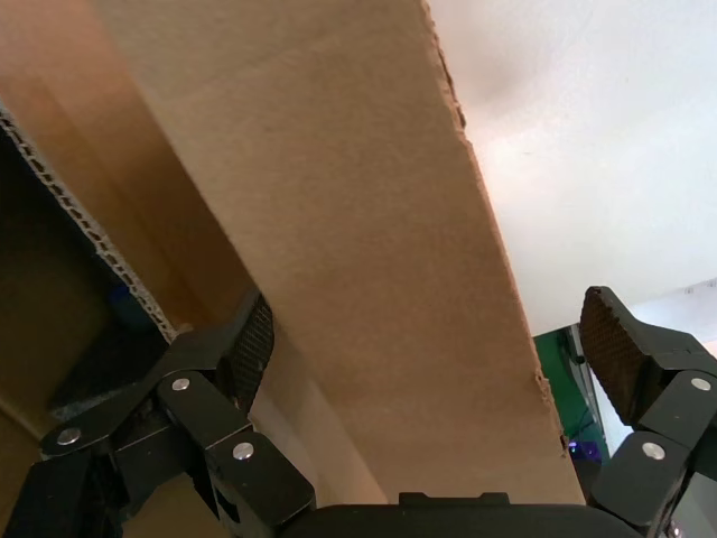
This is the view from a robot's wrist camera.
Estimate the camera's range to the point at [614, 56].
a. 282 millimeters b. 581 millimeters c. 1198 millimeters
a

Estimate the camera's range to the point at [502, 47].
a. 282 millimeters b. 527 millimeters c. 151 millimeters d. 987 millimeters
a

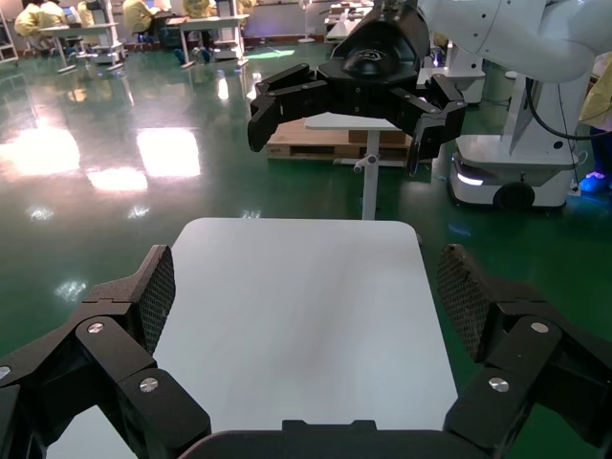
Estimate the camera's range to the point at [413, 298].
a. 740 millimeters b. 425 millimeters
a

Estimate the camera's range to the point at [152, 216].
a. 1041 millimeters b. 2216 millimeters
b

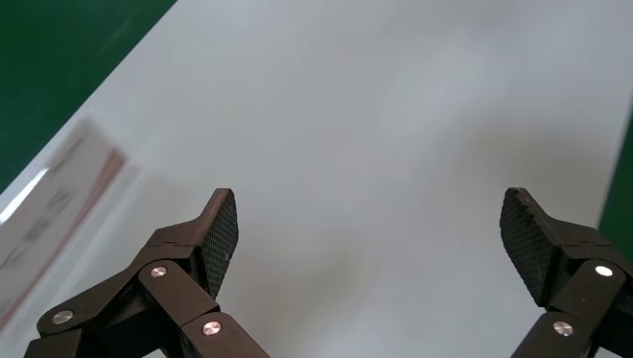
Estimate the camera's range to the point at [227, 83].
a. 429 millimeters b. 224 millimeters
a

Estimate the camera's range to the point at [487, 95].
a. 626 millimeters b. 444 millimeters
b

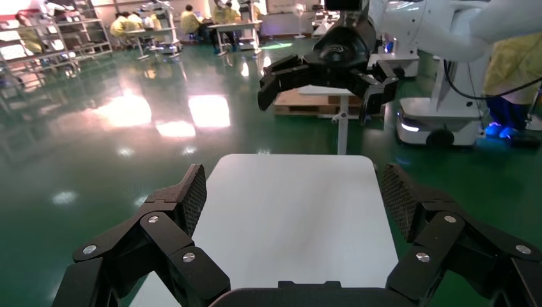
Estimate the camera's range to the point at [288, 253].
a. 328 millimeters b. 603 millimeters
b

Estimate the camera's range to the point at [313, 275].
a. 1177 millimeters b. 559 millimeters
b

